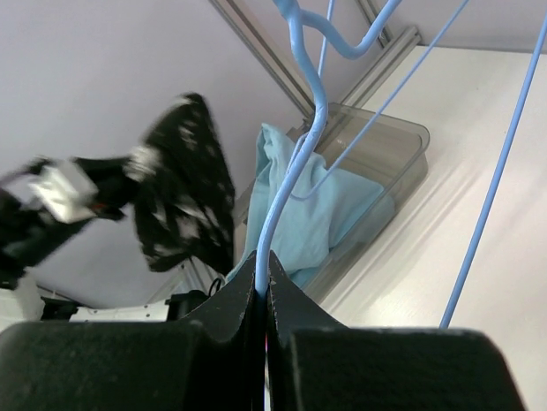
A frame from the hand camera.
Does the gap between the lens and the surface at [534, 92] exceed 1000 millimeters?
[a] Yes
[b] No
[b]
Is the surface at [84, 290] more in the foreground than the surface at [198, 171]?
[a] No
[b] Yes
[a]
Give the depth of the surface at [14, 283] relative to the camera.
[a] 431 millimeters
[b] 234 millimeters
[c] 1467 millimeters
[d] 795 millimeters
[a]
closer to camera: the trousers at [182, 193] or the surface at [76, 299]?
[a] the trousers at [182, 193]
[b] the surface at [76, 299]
[a]
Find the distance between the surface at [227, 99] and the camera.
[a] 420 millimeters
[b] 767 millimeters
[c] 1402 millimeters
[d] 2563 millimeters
[b]
